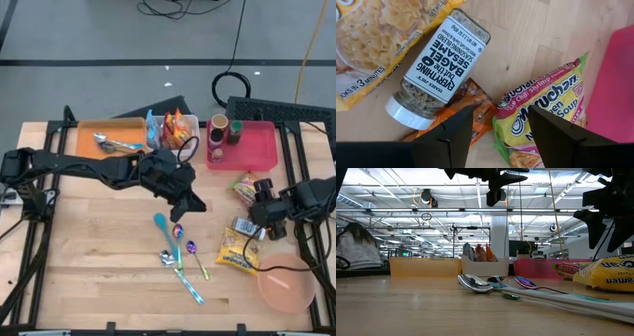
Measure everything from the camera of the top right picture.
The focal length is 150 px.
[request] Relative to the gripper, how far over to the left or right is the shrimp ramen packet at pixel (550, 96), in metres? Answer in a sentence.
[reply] The sideways correction needed to align the end effector with the shrimp ramen packet at pixel (550, 96) is 0.058 metres to the right.
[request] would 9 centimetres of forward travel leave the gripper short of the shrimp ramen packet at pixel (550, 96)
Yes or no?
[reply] no
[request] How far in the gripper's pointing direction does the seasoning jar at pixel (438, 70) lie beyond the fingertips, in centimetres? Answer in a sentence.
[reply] The approach-axis offset between the TCP and the seasoning jar at pixel (438, 70) is 2.6 centimetres.
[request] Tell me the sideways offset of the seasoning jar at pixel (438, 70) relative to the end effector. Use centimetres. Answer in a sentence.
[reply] I need to move sideways to line up with the seasoning jar at pixel (438, 70), and the move is 5.0 centimetres to the left.
